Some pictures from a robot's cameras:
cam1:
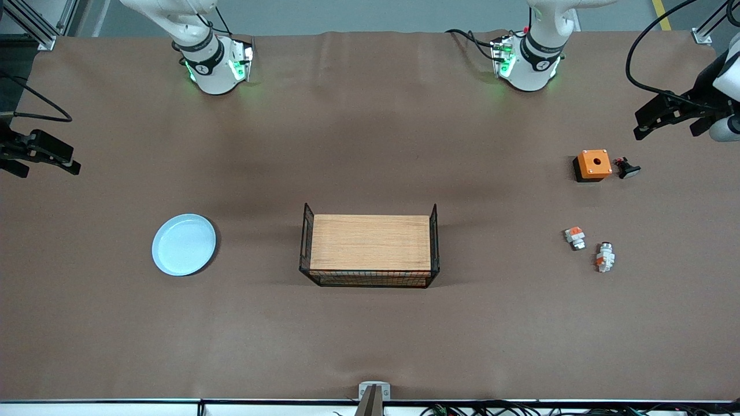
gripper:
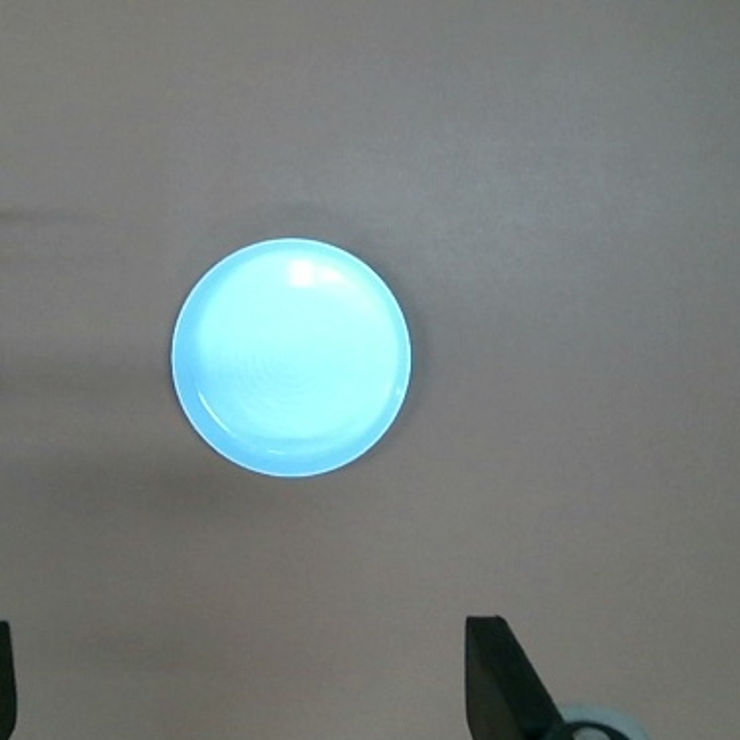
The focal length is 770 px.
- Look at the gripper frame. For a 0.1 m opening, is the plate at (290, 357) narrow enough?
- Nope.
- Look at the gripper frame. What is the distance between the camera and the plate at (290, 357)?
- 0.607 m.
